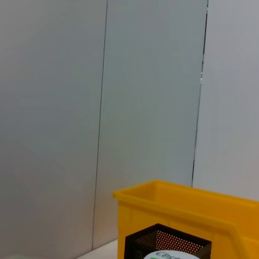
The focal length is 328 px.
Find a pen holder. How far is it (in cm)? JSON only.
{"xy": [168, 243], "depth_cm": 41.0}
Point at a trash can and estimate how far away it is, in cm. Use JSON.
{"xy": [187, 202], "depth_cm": 57.3}
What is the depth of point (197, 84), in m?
0.842
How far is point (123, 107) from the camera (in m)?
0.612
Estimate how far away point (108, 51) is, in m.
0.562
